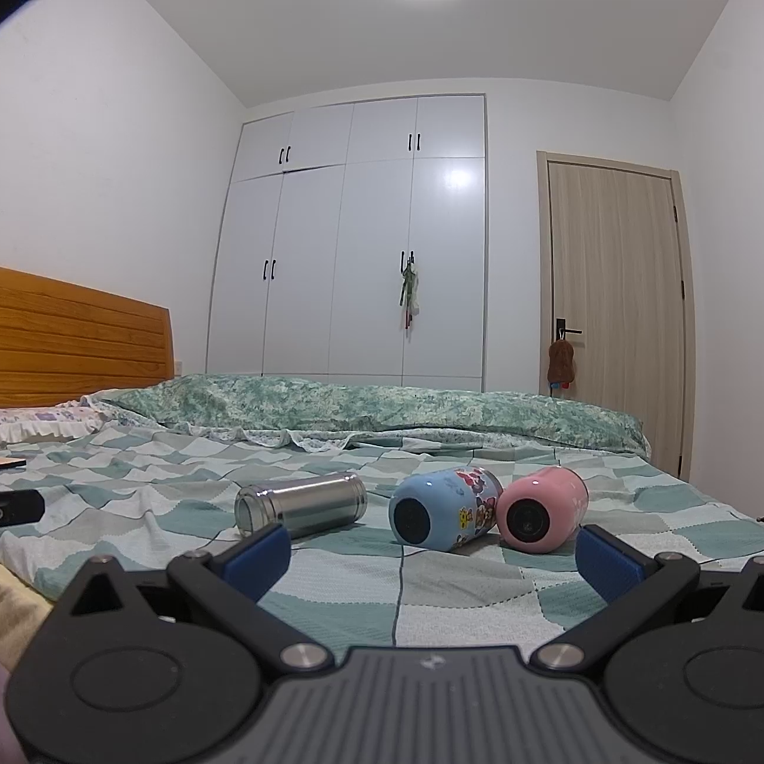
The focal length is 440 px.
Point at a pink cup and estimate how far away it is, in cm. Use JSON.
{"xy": [542, 510], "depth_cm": 41.3}
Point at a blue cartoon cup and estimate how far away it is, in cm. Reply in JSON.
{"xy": [445, 509], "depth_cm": 40.2}
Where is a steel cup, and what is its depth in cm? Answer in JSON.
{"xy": [301, 506], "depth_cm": 43.0}
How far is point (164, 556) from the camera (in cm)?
32.8
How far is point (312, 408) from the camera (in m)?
1.273
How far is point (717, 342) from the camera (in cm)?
198.5
